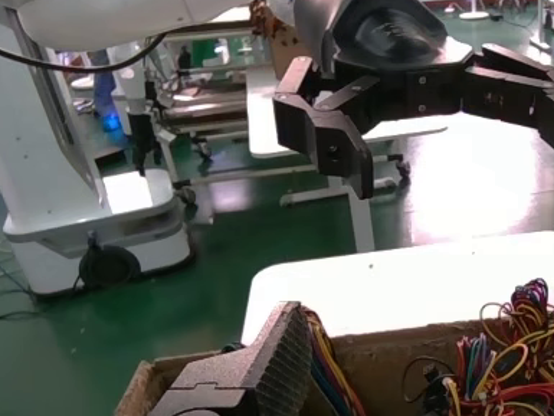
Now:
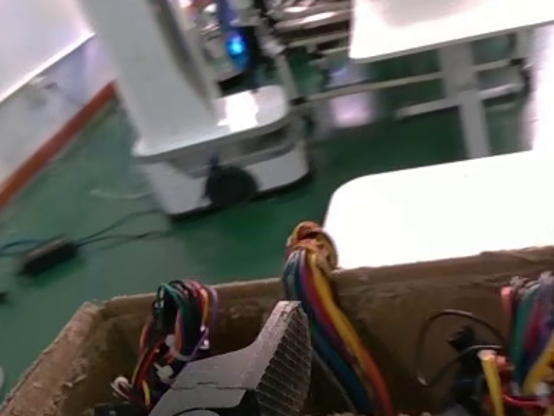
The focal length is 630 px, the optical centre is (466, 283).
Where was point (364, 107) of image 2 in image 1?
[247, 192]
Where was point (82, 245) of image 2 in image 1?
out of view
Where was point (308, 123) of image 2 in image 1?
[189, 205]
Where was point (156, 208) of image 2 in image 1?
[20, 287]
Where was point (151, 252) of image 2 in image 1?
[15, 334]
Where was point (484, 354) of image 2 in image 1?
[446, 380]
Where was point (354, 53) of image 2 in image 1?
[254, 149]
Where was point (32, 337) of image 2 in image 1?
out of view
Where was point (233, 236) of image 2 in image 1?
[110, 317]
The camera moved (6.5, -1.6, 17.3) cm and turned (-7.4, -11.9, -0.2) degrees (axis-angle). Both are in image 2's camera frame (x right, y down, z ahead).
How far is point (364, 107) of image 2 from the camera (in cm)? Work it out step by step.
Match in image 1: (247, 192)
Lens distortion: small
Corrected for the turn = (247, 192) rotated by (7.4, 11.9, 0.2) degrees = (382, 113)
Parallax in x = 382 - 364 = 18 px
Pixels from centre = 382 - 466 = -84 px
Depth = (focal length · move right - pixels from centre · move ahead) / parallax = (630 · 6.5 - (-84) · 17.3) / 18 = (4095 - (-1453.2)) / 18 = 5548.2 / 18 = 308.2 cm
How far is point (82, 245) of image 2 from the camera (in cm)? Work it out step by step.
Match in image 1: out of view, so can't triangulate
Estimated depth ≈ 253.8 cm
